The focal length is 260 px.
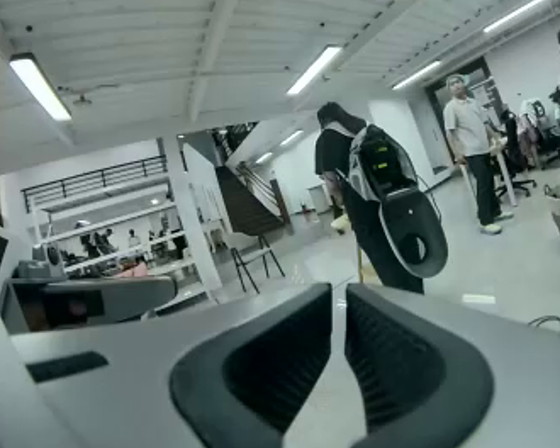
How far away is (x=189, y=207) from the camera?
4.001m

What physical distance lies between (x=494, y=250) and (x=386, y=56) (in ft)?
12.498

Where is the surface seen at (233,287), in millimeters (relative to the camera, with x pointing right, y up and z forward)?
(-672, -913, 3796)

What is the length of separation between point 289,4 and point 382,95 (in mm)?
2997

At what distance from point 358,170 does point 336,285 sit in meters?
1.595

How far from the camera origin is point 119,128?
11.913 feet

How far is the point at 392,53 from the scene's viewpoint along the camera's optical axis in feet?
11.592

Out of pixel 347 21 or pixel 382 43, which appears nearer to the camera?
pixel 347 21

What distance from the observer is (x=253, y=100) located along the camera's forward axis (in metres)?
4.137

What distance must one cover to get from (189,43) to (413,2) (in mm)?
2605

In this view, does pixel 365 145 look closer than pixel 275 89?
Yes

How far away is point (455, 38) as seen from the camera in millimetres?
2978

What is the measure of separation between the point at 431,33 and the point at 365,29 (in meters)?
1.574

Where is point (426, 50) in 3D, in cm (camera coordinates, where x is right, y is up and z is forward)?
(269.0, 322.4, 350.3)

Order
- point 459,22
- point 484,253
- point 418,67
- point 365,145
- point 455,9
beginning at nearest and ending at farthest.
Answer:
point 365,145
point 484,253
point 455,9
point 459,22
point 418,67

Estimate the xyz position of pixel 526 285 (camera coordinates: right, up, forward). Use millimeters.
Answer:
(1458, -485, 1141)

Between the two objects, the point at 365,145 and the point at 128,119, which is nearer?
the point at 365,145

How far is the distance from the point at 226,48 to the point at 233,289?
312.6 centimetres

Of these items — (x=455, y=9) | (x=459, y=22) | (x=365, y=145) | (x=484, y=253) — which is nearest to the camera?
(x=365, y=145)

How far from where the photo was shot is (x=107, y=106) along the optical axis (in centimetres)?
298.7

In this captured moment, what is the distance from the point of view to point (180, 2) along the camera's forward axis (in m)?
1.711

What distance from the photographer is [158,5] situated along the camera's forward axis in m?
1.681

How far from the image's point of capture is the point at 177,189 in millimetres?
3888
